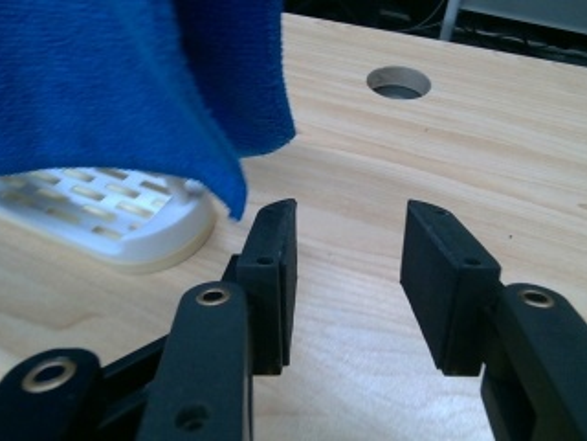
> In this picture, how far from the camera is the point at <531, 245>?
0.198 m
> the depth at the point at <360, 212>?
0.218 m
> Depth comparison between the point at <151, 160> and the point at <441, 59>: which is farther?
the point at <441, 59>
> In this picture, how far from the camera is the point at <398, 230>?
0.208 m
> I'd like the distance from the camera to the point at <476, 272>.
0.073 m
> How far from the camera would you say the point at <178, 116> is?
0.141 m
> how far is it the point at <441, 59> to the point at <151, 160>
0.270 m
